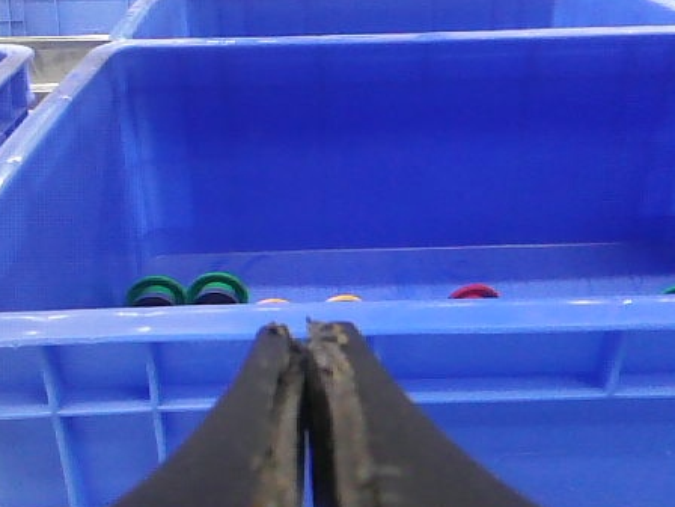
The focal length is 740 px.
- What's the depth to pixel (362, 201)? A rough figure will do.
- 21 inches
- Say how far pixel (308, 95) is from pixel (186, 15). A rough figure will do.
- 14 inches
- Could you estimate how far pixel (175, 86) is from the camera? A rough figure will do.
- 19 inches
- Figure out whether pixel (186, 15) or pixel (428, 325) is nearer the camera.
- pixel (428, 325)
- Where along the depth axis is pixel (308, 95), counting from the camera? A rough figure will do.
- 19 inches
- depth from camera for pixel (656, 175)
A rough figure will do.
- 21 inches
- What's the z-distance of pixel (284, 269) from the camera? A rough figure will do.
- 21 inches
